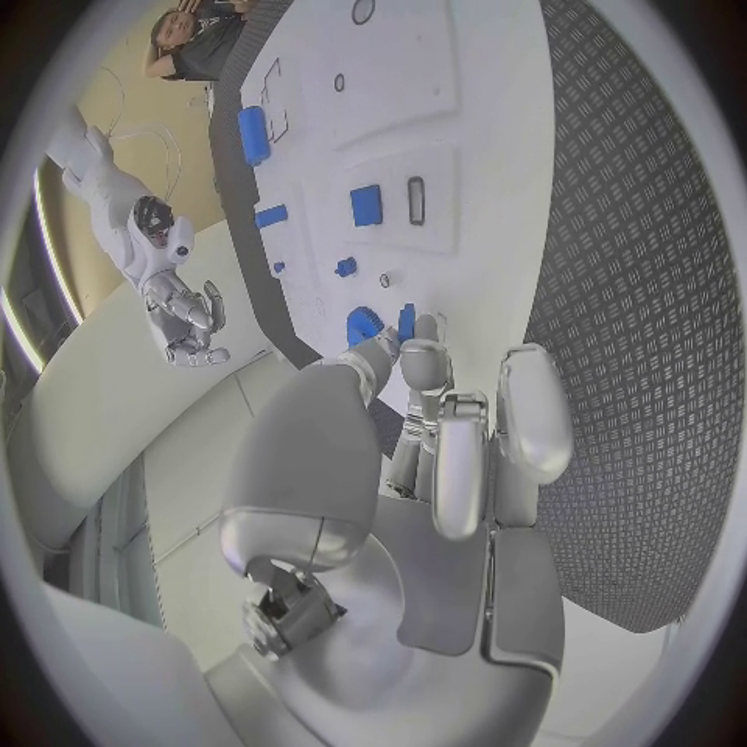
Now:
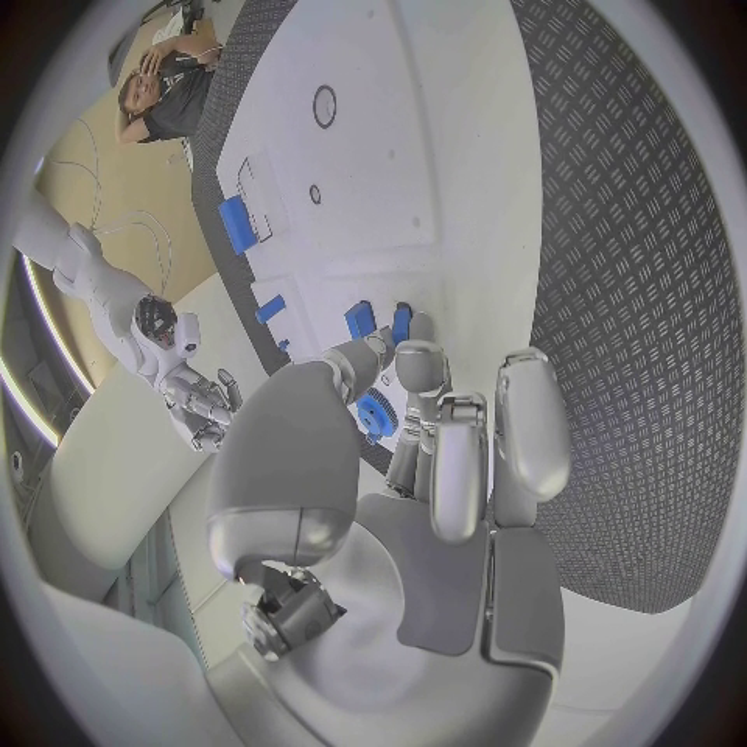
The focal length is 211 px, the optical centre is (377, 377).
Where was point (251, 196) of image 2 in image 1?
[272, 101]
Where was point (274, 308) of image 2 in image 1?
[274, 217]
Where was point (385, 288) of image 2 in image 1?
[397, 167]
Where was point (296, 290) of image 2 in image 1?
[301, 198]
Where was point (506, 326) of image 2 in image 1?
[525, 202]
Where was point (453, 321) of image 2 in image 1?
[467, 199]
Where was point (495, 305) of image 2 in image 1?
[513, 178]
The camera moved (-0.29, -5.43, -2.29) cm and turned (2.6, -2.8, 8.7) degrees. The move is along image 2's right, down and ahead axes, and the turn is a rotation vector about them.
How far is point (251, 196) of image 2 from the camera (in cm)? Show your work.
Same point in image 1: (272, 101)
Lens distortion: too large to triangulate
Estimated depth: about 15.9 cm
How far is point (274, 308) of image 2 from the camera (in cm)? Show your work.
Same point in image 1: (274, 217)
Lens distortion: too large to triangulate
Estimated depth: about 23.3 cm
